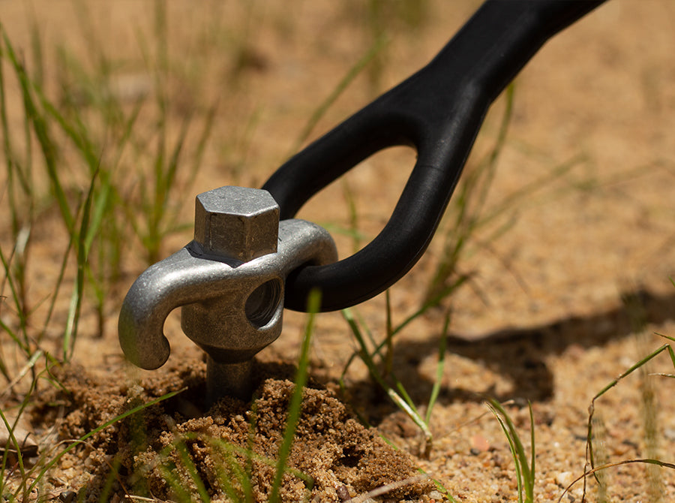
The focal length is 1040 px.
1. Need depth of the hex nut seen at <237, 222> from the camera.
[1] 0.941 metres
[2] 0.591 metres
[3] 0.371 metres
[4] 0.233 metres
[4] 0.233 metres
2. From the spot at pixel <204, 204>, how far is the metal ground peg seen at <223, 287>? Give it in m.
0.021 metres
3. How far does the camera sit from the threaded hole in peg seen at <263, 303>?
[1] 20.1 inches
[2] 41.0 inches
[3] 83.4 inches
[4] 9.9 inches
[4] 9.9 inches
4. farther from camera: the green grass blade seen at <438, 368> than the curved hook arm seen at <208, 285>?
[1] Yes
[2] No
[1] Yes
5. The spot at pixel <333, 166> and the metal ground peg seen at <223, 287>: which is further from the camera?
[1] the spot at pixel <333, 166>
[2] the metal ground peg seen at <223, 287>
[1] the spot at pixel <333, 166>
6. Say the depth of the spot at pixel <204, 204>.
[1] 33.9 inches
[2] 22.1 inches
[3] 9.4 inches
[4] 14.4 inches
[3] 9.4 inches
